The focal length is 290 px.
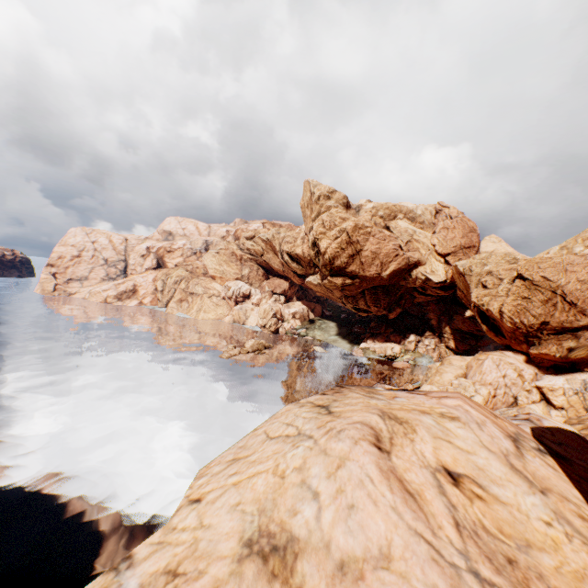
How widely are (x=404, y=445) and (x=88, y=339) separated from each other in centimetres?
7248

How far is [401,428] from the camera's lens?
7.01 metres

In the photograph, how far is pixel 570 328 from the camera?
1516 inches

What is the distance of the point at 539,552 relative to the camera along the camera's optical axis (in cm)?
502

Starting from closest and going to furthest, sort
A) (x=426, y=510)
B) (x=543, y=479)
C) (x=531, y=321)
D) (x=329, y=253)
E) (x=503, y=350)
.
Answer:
(x=426, y=510)
(x=543, y=479)
(x=531, y=321)
(x=503, y=350)
(x=329, y=253)

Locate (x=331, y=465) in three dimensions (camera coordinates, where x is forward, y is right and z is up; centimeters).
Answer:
(579, 73, -337)

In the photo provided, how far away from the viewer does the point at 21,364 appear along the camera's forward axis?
45.8 m

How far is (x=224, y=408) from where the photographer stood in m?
39.9

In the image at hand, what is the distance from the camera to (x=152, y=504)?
23.1m

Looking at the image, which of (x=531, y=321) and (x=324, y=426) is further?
(x=531, y=321)

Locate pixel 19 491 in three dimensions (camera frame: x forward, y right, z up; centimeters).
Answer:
(2275, -2122, -1532)

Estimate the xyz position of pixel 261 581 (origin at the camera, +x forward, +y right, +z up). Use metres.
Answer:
(4.36, -0.48, -4.26)

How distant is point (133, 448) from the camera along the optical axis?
29.4 metres

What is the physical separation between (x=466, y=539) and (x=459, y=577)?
2.56 feet

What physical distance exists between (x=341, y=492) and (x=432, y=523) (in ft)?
5.12

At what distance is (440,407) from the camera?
8531mm

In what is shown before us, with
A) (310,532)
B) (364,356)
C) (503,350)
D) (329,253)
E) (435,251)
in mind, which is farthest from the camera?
(364,356)

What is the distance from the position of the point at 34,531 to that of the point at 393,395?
2631 centimetres

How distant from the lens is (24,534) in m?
19.6

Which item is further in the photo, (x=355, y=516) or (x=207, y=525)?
(x=207, y=525)

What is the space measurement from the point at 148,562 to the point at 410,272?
229 ft

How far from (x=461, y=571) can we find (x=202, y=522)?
4366 millimetres

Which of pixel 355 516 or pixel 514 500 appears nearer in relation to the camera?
pixel 355 516
